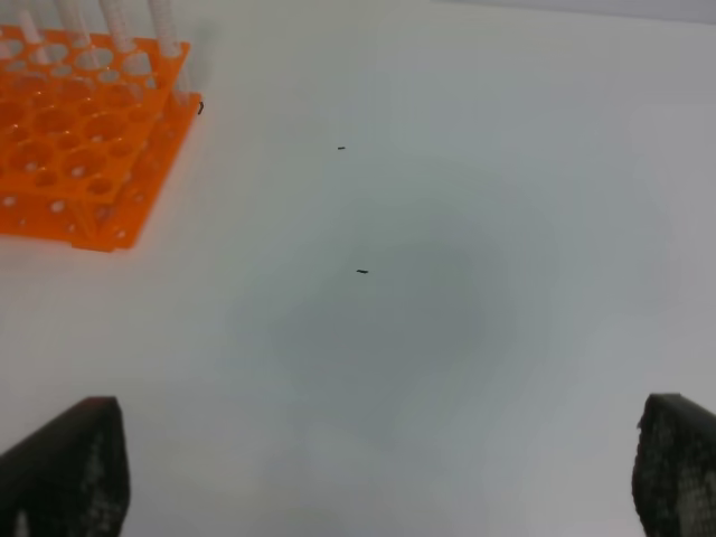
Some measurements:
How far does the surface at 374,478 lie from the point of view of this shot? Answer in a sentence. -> The range from the camera to the surface at 374,478 is 37.9 centimetres.
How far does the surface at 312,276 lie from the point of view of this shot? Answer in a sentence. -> The range from the camera to the surface at 312,276 is 46.8 centimetres.
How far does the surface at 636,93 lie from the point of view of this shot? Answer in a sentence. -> The range from the camera to the surface at 636,93 is 60.0 centimetres.
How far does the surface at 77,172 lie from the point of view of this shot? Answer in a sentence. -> The range from the camera to the surface at 77,172 is 46.2 centimetres.
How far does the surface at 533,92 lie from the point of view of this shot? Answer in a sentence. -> The range from the camera to the surface at 533,92 is 60.0 centimetres.
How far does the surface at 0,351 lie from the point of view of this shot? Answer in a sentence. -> The range from the camera to the surface at 0,351 is 42.9 centimetres.
